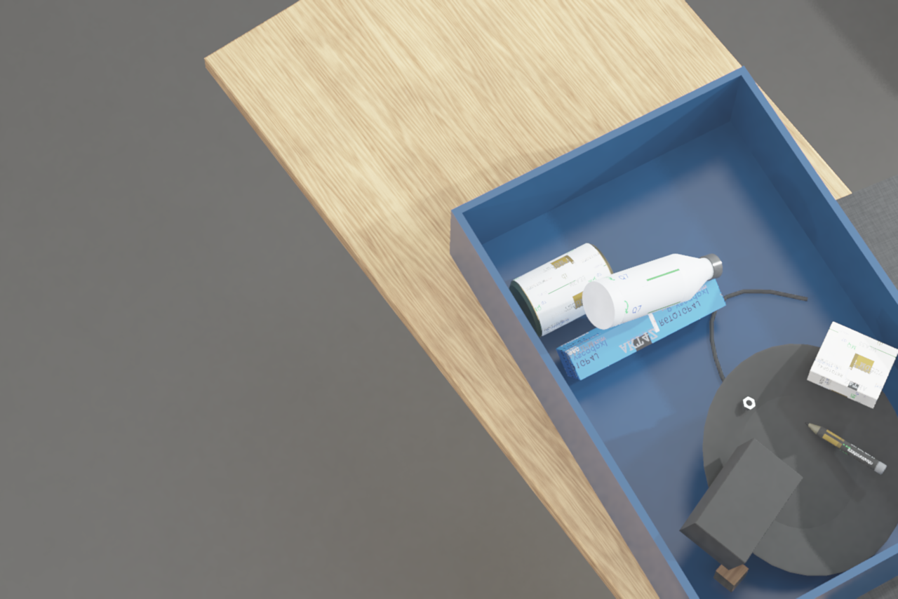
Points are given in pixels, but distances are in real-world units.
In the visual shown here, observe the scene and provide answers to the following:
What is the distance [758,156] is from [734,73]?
4.91 inches

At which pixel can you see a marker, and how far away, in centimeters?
(847, 448), 286.7 centimeters

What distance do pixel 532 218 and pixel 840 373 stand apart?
429mm

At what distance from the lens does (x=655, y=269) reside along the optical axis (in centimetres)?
285.5

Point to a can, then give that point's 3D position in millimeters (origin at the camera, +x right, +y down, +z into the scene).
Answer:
(558, 287), at (128, -13, 2910)

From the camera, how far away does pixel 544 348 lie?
2831 mm

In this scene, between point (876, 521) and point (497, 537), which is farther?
point (497, 537)

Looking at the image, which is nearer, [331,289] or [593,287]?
[593,287]

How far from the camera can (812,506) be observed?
9.386 ft

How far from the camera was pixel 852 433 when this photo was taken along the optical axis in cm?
290.1

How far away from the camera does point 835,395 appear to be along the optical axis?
2.899 m

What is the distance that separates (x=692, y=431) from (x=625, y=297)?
20.5 cm

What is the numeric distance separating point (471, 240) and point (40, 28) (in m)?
1.425

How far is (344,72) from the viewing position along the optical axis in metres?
3.113

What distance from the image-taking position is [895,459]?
114.06 inches

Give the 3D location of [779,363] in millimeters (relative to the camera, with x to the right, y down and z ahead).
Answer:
(380, 74, 2871)

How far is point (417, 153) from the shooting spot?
3.068 meters

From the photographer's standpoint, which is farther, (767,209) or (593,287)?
(767,209)

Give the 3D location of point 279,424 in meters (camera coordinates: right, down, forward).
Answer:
(-0.258, 0.190, 3.799)
